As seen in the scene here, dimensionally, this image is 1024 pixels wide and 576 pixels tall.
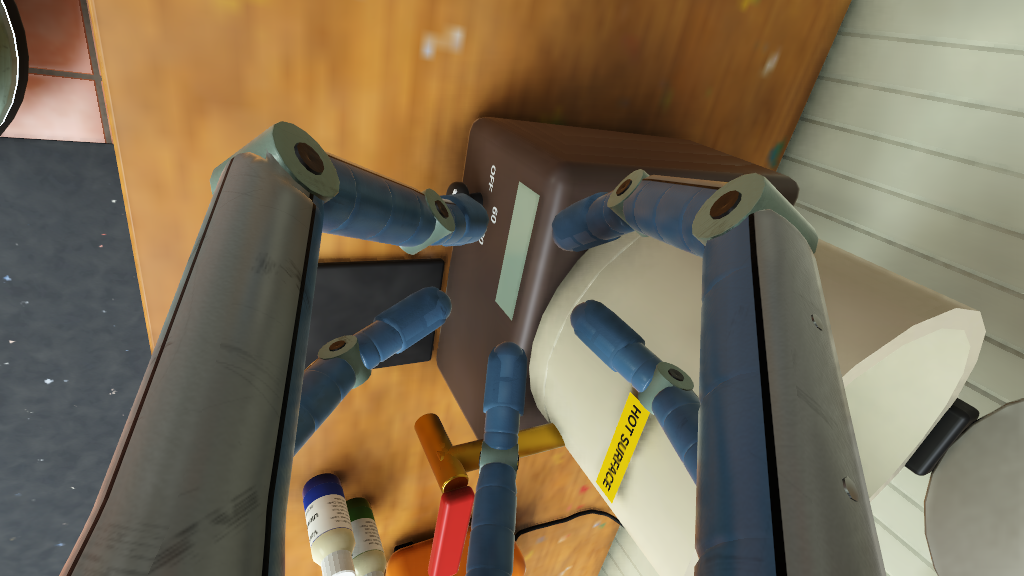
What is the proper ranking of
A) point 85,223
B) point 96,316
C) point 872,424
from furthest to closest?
point 96,316 > point 85,223 > point 872,424

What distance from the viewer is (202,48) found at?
0.264m

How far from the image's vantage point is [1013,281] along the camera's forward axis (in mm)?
383

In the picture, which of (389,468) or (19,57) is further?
(19,57)

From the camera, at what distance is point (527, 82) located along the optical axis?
0.357 metres

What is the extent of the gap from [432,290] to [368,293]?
219 millimetres

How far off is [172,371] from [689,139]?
0.477 m

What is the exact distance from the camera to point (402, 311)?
163mm

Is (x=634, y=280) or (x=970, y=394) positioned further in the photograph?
(x=970, y=394)

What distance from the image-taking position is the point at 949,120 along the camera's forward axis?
41.0 cm

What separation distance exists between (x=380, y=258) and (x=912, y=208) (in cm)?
46.1

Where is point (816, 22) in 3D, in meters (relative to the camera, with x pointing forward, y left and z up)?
(0.457, -0.282, 0.246)

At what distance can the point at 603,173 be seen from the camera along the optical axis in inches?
10.56

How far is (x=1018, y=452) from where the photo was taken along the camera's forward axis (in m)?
0.263

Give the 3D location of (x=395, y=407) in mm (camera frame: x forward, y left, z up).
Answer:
(455, 108, -110)

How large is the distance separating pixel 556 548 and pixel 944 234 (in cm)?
62.4

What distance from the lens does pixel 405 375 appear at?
44.2 centimetres

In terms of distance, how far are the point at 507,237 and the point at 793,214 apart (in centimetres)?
23.0

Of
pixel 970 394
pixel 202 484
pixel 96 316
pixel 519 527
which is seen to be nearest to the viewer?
pixel 202 484

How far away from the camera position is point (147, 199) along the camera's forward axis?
0.287 m

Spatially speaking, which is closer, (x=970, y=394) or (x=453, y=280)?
(x=453, y=280)

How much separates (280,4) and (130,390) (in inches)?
50.78

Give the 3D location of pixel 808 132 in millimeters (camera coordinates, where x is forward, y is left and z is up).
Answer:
(510, -307, 161)
